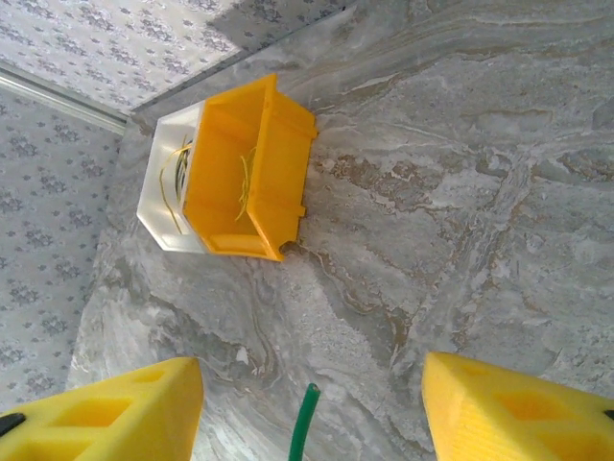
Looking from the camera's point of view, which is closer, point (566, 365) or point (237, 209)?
point (566, 365)

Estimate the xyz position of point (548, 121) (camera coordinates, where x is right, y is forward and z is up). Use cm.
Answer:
(17.3, 26.7, 7.9)

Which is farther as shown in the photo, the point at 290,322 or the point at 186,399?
the point at 290,322

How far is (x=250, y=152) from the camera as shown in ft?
1.578

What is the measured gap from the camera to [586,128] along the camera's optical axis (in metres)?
0.250

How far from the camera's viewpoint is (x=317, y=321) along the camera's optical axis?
36.7 cm

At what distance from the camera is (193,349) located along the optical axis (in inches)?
19.29

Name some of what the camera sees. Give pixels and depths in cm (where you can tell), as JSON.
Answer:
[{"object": "yellow bin", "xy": [249, 173]}, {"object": "white bin", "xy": [163, 187], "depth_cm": 52.2}, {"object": "marble table", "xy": [460, 192], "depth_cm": 29.9}]

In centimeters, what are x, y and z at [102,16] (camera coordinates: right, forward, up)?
(-30.3, 54.4, 31.4)

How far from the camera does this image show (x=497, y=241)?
0.273 meters

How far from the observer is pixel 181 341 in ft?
1.680

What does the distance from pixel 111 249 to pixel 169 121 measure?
0.355 m

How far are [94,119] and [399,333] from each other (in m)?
0.841

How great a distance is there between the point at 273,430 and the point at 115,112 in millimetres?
787

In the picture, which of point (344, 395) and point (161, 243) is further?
point (161, 243)

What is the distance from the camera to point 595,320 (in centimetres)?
22.6

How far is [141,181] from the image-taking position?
715 mm

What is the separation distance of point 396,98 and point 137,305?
0.515 meters
